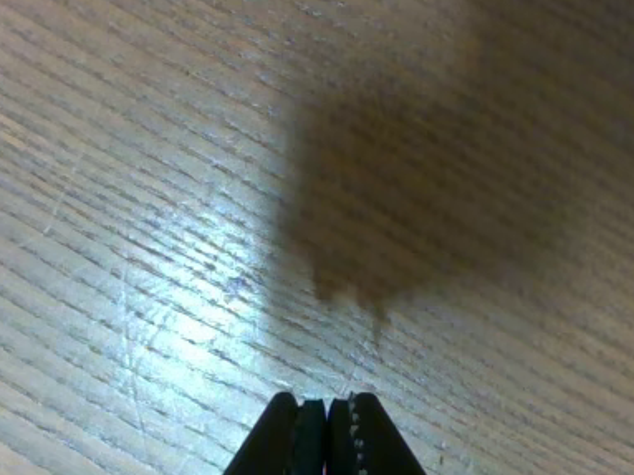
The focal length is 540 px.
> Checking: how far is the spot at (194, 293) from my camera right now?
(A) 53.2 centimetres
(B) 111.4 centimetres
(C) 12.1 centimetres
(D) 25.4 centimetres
C
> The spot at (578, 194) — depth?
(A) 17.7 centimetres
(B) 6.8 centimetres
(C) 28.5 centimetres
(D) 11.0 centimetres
D
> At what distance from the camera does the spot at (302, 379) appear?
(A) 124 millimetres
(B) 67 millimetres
A
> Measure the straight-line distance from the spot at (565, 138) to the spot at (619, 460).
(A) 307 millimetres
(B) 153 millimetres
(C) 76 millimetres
C
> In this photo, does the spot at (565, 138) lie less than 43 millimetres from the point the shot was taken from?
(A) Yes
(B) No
B
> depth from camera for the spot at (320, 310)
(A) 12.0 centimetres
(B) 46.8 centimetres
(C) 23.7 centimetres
A
